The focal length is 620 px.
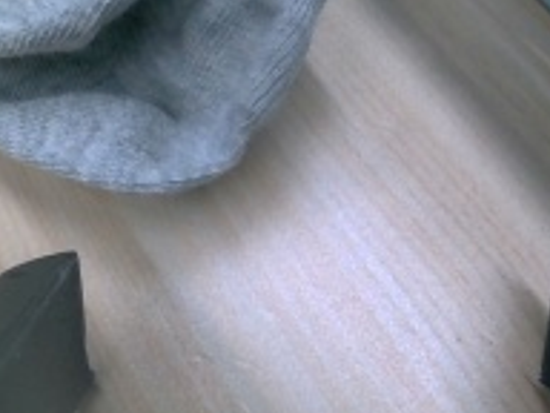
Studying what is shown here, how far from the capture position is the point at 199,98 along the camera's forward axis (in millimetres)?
111

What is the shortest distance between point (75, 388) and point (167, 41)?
6.1 centimetres

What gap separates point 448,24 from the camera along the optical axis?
0.426ft

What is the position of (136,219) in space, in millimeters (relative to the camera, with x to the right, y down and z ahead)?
(-26, 2, 114)

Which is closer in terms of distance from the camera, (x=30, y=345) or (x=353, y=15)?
(x=30, y=345)

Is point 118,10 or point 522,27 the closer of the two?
point 118,10

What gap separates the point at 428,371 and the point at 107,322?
0.180ft

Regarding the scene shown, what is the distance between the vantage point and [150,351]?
0.341ft

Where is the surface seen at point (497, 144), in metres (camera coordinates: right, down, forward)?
(0.041, -0.011, 0.118)

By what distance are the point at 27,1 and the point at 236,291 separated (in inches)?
2.33

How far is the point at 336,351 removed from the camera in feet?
0.339

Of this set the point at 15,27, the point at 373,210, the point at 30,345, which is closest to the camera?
the point at 30,345

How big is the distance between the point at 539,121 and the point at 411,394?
0.190 feet

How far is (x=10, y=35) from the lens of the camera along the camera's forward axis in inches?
3.68

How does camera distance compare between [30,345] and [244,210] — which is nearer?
[30,345]

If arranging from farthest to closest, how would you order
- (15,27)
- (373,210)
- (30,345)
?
(373,210) → (15,27) → (30,345)

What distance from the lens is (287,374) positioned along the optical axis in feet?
0.334

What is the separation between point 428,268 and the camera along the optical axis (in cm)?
10.9

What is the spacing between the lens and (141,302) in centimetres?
10.7

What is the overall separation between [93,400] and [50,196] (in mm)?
39

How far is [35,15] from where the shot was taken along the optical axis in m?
0.093

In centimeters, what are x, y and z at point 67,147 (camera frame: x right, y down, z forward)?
(-3.3, -0.9, 10.0)

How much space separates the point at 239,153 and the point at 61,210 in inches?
1.53
